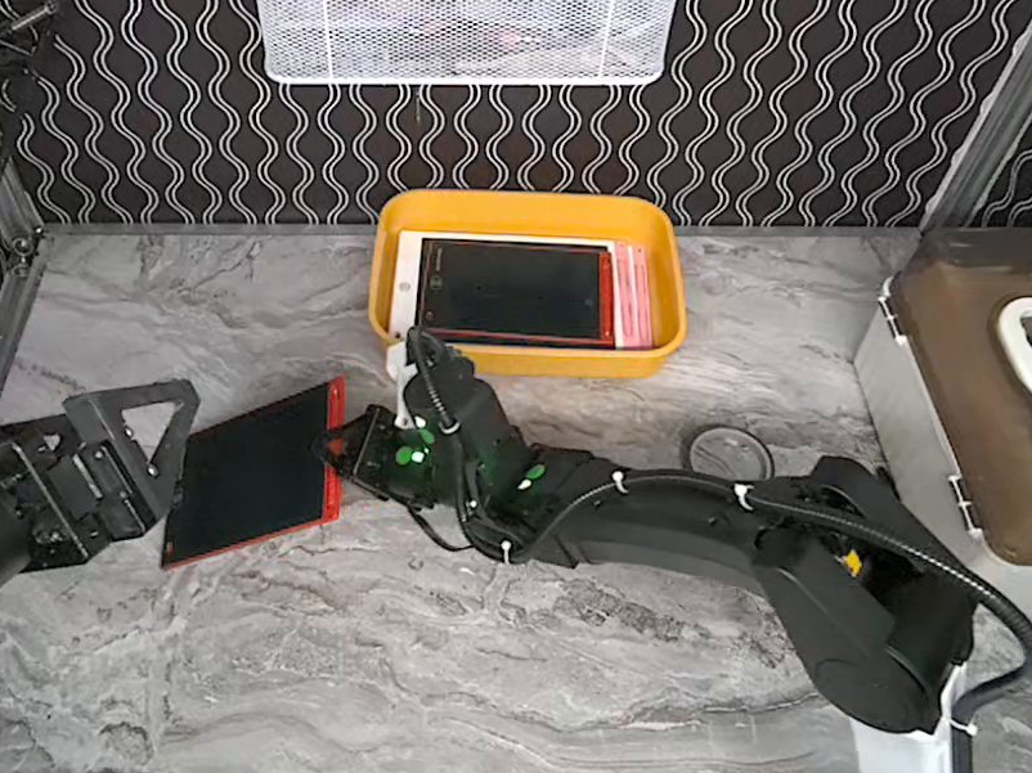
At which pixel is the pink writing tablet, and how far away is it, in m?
(635, 306), 1.125 m
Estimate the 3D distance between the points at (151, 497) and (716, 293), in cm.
88.2
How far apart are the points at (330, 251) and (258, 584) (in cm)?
44.0
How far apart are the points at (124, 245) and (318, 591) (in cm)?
54.1
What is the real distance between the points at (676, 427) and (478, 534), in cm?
41.0
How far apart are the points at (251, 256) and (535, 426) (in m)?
0.419
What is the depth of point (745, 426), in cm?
104.4
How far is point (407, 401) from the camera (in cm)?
71.7
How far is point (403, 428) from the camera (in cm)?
70.6
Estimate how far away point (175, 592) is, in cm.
92.5
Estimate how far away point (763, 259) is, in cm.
120.3
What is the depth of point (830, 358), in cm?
111.0
